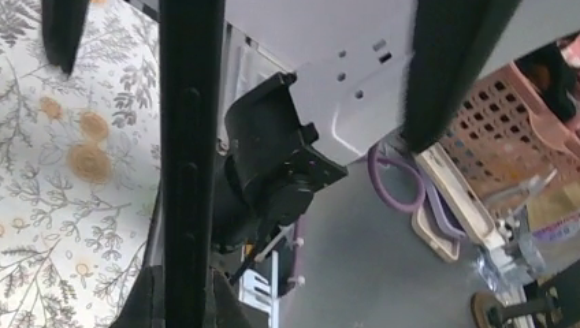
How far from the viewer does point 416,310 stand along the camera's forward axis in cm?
66.8

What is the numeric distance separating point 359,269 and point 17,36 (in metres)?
0.407

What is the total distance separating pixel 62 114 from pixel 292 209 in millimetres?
206

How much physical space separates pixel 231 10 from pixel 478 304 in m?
0.472

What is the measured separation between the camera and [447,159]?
863 millimetres

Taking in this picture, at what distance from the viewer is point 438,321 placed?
689 millimetres

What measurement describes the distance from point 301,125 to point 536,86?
523 mm

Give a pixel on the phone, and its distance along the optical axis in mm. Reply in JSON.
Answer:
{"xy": [188, 77], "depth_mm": 73}

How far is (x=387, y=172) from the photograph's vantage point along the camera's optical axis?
80.3cm

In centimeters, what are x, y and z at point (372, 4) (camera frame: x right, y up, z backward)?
(9.4, 18.7, -73.4)

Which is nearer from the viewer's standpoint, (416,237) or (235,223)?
(235,223)

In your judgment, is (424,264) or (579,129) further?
(579,129)

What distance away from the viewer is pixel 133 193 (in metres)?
0.473

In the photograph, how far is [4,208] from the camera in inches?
15.03

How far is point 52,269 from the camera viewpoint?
382mm

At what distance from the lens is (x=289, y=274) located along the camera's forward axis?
55.0cm

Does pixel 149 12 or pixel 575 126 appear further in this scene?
pixel 575 126

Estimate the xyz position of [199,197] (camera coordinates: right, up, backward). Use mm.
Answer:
(-13, -5, -83)
